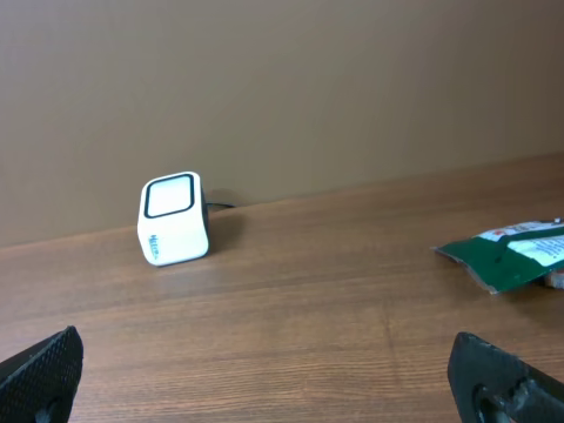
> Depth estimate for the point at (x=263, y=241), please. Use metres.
0.525 m.
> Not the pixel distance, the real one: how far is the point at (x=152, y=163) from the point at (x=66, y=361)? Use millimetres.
565 mm.
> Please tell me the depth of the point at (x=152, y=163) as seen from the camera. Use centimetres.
61.5 cm.
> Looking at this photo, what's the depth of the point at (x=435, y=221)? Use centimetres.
48.9 cm.
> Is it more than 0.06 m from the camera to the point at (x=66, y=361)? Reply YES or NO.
YES.
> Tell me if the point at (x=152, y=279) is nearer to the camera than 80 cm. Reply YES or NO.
YES.
